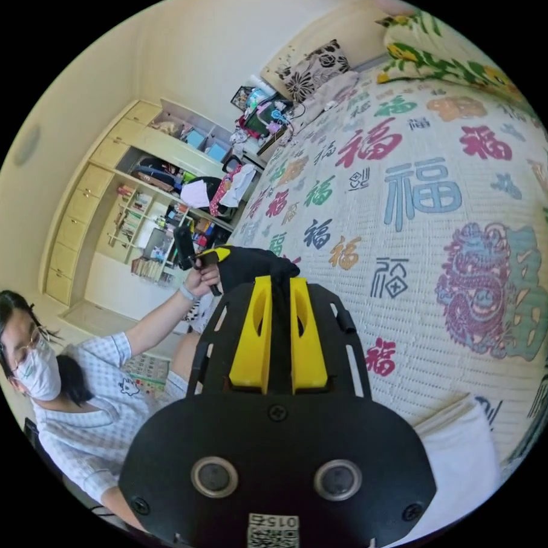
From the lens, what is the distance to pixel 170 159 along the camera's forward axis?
6.365 feet

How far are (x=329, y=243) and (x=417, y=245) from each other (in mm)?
178

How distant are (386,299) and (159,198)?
10.499 ft

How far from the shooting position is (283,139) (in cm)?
114.3

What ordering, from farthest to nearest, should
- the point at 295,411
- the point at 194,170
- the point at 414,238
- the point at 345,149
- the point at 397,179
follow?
1. the point at 194,170
2. the point at 345,149
3. the point at 397,179
4. the point at 414,238
5. the point at 295,411

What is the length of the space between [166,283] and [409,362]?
3.00 meters

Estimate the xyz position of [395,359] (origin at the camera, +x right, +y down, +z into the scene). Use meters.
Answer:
(0.156, 0.108, 0.167)

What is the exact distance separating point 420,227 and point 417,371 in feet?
0.67

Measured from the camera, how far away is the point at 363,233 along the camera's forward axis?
28.3 cm

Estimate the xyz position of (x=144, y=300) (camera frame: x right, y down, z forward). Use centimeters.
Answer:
(-222.0, 43.2, 240.9)

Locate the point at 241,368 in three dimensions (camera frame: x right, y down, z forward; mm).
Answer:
(-13, 38, 61)

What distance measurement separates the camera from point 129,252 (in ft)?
7.32

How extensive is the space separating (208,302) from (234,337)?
867mm

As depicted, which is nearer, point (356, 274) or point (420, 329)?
point (420, 329)

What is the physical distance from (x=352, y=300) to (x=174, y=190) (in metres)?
2.88

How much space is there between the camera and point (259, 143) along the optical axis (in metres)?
1.71

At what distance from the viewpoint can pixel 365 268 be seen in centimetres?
25.8

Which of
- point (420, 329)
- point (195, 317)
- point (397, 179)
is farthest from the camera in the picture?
point (195, 317)

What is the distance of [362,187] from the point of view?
32.4cm

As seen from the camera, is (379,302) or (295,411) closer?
(295,411)

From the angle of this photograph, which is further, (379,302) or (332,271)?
(332,271)

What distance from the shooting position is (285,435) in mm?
36

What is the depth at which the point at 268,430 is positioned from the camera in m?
0.04
